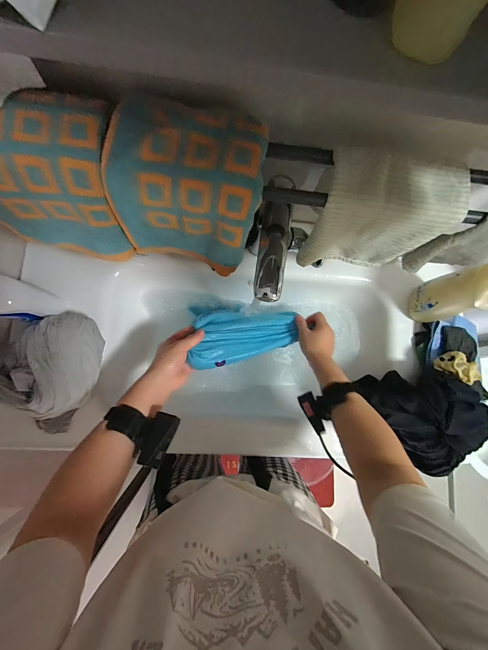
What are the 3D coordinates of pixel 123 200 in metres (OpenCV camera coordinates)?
(-0.132, -0.136, 0.286)

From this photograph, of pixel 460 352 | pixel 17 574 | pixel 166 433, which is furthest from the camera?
pixel 460 352

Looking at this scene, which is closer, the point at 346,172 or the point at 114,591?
the point at 114,591

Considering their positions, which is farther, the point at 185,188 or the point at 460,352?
the point at 460,352

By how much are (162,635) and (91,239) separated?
1.256 ft

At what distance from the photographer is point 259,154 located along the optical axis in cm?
26.5

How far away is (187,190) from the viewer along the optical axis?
0.887ft

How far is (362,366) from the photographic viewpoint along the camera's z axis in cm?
57.9

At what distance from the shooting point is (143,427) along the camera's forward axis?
1.186 ft

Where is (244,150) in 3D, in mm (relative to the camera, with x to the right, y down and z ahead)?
(1, -176, 263)

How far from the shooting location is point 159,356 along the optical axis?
1.409 feet

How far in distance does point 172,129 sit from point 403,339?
1.776 ft

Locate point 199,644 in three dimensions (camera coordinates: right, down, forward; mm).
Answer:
(-32, 228, 186)

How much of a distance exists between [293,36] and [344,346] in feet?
1.706

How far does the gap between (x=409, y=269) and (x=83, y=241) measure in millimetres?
456

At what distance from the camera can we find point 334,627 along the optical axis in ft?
0.609

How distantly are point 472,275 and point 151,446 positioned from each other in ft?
1.823

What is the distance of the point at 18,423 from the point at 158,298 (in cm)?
34.6

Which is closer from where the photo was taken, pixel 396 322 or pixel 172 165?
pixel 172 165

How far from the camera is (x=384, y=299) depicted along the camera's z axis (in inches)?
21.89

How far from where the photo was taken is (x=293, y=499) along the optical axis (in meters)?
0.430

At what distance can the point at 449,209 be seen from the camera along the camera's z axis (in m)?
0.293

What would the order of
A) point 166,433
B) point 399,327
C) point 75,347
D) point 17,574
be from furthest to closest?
point 399,327, point 75,347, point 166,433, point 17,574
